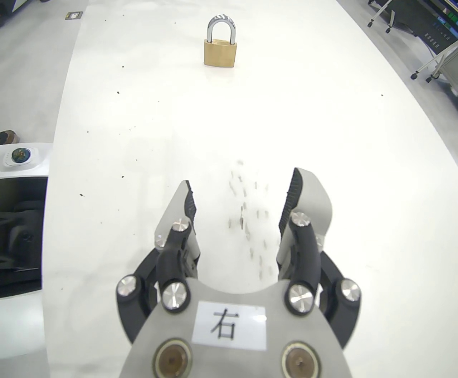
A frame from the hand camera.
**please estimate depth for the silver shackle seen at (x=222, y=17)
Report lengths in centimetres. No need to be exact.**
20 centimetres.

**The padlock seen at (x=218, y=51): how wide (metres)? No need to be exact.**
0.04 metres.

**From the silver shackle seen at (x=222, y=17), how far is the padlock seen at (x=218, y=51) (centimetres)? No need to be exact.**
4 centimetres.

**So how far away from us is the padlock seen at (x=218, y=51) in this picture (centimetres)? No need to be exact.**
24 centimetres.

